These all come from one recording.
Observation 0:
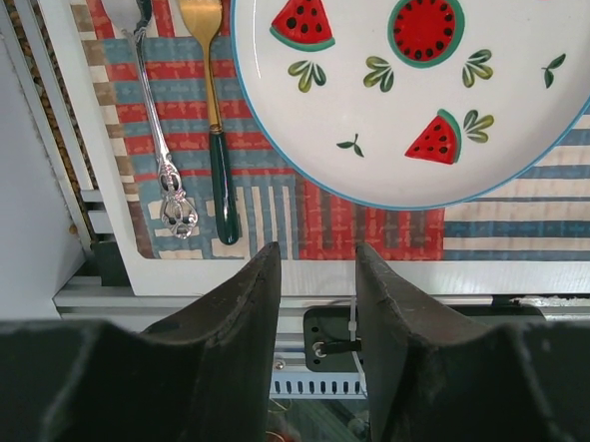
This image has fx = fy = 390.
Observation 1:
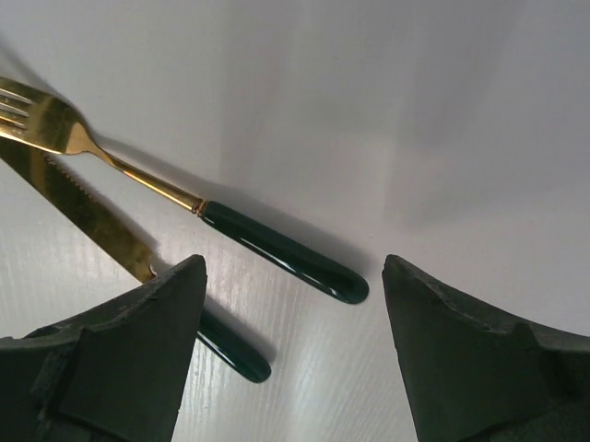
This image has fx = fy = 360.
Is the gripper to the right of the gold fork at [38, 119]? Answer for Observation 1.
Yes

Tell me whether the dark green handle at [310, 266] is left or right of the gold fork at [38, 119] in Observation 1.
right

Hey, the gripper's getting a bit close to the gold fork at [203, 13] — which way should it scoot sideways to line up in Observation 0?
left

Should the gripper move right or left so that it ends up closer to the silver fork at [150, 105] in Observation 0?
left

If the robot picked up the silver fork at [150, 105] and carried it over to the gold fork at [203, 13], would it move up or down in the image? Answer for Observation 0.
up

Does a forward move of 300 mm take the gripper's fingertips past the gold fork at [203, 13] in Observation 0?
Yes

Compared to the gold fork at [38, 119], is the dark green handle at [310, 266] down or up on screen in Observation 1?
down

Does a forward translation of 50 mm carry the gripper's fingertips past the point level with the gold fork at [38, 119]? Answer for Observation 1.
Yes

